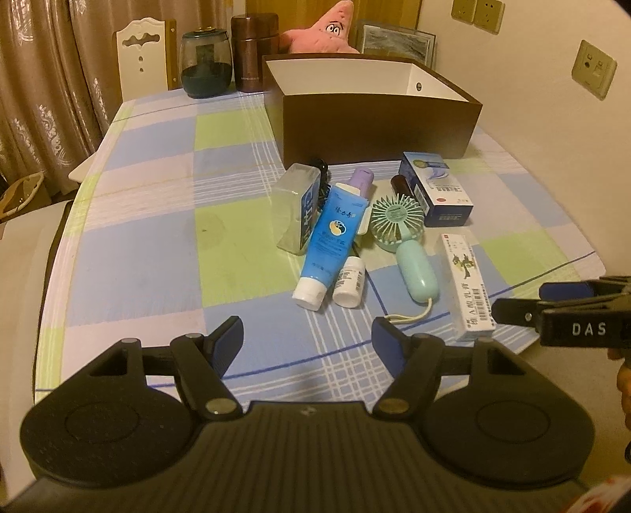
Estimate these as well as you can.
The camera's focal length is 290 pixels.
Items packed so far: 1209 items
Measure the long white carton near (469,284) to the small white bottle near (349,282), straight line. Measure in millimeters. Just the number. Answer: 130
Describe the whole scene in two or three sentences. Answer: A table with a checked cloth in blue, green and white holds a group of small items, including a blue tube with a white cap, a small white bottle, a mint-green handheld fan and some cartons. Behind them are an open brown box, a pink plush toy and a dark glass jar, with curtains and a white chair further back. Black gripper jaws reach in from the bottom, and another black gripper marked DAS is at the right.
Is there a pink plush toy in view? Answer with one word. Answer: Yes
What's the distance to the blue-white carton near (438,193) from the camera position in millimeters? Just the number. Answer: 347
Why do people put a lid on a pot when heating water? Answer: A lid traps heat, so the water boils sooner.
Tell me how far into the scene the small white bottle near (349,282) sits, measured from the camera. Measure in millimeters. Just the number. Answer: 277
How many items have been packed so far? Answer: 1209 items
